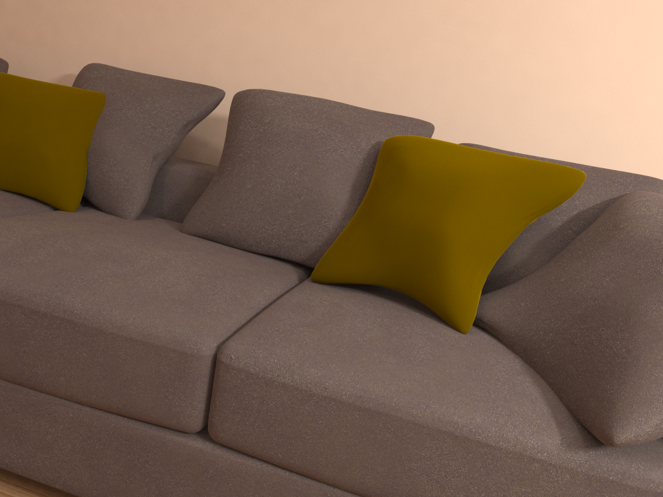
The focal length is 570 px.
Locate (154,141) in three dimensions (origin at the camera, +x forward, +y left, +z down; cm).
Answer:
(221, 68, -41)

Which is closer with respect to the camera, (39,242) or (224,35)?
(39,242)

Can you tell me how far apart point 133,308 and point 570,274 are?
1.04m

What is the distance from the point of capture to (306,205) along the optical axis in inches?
73.5

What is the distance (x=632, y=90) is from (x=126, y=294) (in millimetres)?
2001

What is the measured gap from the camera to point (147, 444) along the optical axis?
132 cm

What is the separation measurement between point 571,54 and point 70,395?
212cm

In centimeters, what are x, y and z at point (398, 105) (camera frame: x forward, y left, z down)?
(246, -29, -61)

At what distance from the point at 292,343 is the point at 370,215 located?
555 mm

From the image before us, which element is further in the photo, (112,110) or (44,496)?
(112,110)

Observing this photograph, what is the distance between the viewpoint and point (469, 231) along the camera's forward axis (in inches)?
59.7

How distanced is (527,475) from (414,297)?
23.3 inches

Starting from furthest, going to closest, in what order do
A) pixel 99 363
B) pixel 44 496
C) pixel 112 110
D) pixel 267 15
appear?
pixel 267 15 > pixel 112 110 > pixel 44 496 > pixel 99 363

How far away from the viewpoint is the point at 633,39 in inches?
86.5

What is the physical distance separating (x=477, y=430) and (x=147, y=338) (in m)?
0.72

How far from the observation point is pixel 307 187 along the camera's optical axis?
1.87 meters

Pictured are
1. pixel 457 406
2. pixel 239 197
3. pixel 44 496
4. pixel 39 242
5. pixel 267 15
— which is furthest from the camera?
pixel 267 15

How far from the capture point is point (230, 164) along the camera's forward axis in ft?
6.63

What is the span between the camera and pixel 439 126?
2.43 metres

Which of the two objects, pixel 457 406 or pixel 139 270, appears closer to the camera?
pixel 457 406

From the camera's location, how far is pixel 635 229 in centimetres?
137

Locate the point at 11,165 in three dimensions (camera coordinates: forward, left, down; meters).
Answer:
(2.10, 1.17, -0.30)

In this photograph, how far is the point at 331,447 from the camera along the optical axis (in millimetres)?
1196
